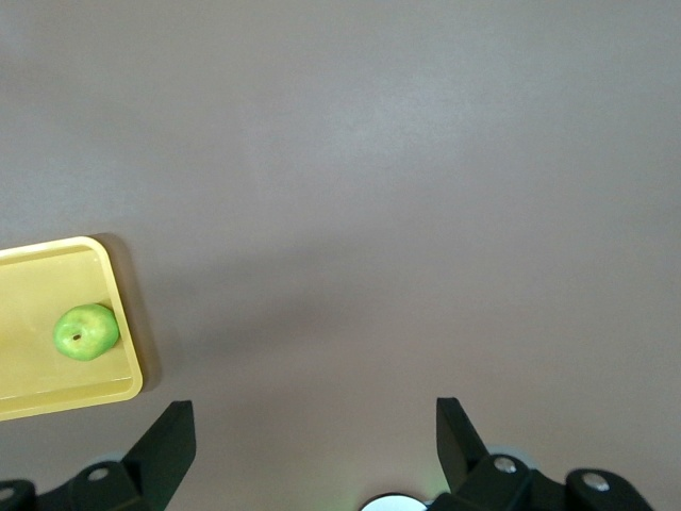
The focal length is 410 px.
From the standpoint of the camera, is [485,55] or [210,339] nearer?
[485,55]

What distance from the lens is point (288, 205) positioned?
0.611 m

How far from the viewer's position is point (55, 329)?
1.881ft

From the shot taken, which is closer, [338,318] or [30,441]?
[338,318]

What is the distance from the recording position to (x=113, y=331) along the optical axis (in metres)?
0.601

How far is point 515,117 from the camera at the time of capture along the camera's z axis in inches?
22.99

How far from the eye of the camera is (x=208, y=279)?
0.634m

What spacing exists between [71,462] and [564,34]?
1.022 meters

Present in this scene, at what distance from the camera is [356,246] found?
62.2 cm

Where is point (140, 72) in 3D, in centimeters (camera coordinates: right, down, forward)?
(-28.6, -26.1, 57.7)

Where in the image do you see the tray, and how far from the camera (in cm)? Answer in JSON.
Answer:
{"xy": [43, 284], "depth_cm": 63.0}

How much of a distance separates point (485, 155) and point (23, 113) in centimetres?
67.0

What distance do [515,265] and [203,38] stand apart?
558mm

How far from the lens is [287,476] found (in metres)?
0.699

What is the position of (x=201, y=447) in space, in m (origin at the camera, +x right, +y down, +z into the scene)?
(-0.239, 0.321, 0.690)

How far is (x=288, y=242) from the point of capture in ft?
2.039

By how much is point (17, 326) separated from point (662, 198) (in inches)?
39.62
